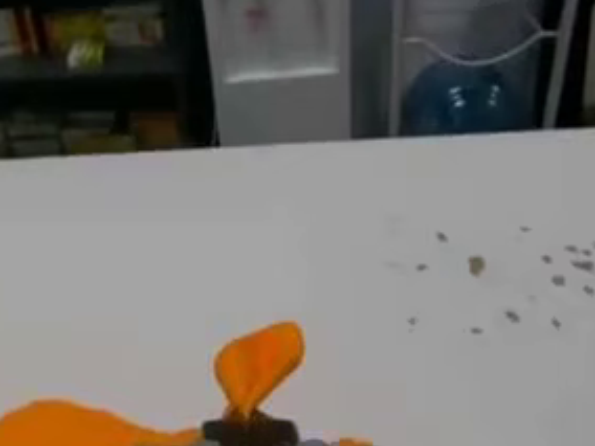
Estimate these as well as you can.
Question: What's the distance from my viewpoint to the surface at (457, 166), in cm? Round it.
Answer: 48 cm

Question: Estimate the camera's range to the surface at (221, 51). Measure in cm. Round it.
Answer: 148 cm

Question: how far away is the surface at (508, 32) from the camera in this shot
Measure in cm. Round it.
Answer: 182 cm

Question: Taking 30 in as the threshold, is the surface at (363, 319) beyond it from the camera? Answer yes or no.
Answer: No

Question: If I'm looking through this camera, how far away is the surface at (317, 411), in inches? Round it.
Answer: 12 in

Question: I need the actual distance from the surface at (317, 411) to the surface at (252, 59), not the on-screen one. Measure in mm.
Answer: 1267 mm

